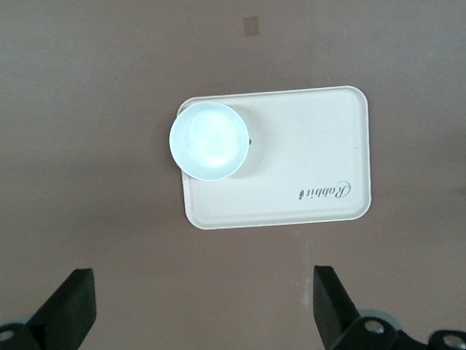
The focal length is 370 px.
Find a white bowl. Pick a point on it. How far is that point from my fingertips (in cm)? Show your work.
Where the fingertips would meet: at (206, 274), depth ≈ 16.4 cm
White bowl: at (208, 137), depth ≈ 58.9 cm
Ahead = object depth − fingertip depth = 58.9 − 16.4 = 42.5 cm
Right of the fingertips ≈ -2.2 cm
Down from the fingertips ≈ -5.7 cm
Total distance = √(ahead² + right² + down²) = √(42.5² + (-2.2)² + (-5.7)²) = 42.9 cm
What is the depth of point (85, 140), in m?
0.613
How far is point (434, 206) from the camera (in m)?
0.609
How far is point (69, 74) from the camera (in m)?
0.602
